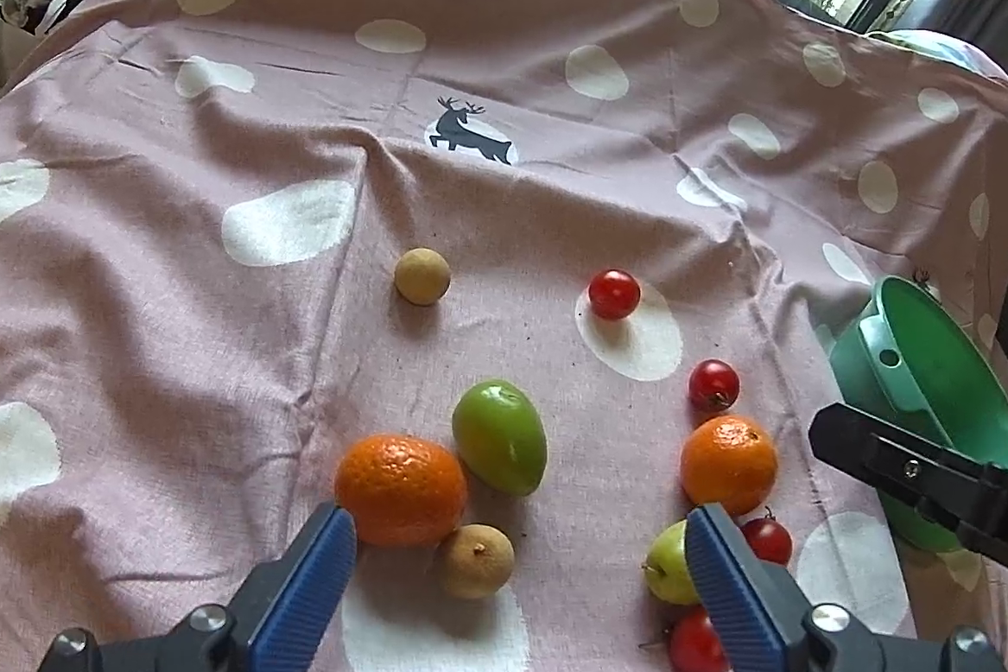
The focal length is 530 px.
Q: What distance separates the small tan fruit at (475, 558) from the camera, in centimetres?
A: 16.3cm
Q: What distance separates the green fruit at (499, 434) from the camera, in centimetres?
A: 18.8cm
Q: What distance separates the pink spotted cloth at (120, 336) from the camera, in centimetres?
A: 16.5cm
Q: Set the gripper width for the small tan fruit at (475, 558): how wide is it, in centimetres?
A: 2.6cm
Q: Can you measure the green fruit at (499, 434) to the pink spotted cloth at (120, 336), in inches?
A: 6.2in
